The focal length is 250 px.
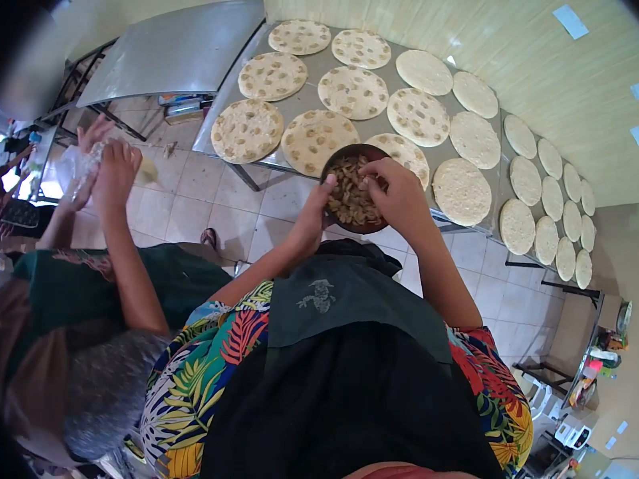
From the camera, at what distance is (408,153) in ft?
1.984

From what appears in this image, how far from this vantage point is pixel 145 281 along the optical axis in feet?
1.053

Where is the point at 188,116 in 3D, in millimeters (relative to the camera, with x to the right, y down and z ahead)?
(-861, -802, 1282)

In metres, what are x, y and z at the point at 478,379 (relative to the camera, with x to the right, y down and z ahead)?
(0.146, 0.131, 0.166)

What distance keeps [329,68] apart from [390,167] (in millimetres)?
557

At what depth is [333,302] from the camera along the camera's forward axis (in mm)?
241

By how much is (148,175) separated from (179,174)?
1192 mm

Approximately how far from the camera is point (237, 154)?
1.916ft

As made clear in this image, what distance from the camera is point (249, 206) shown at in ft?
4.434

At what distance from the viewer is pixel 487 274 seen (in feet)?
4.493

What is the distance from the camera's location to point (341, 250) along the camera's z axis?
50.7 centimetres

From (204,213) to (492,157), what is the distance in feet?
4.711

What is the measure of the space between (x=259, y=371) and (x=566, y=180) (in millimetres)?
1373

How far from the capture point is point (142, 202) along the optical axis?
1.333 metres

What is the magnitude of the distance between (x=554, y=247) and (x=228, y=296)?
1.161m

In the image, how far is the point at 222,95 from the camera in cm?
62.8

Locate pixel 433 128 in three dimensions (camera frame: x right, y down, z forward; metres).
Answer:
(0.324, -0.331, 0.607)
